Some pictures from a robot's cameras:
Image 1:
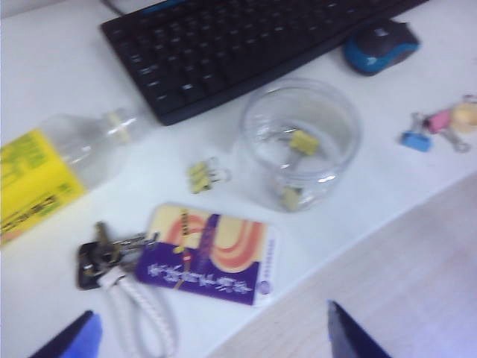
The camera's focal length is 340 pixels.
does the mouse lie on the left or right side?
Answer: right
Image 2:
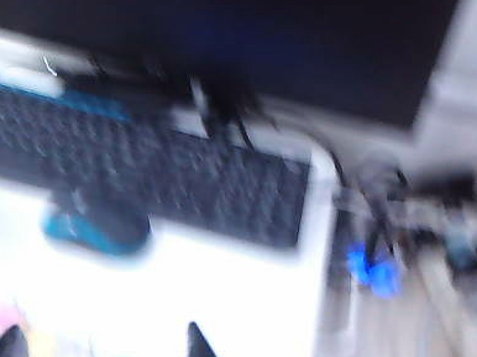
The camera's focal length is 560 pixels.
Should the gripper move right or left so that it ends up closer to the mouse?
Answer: left
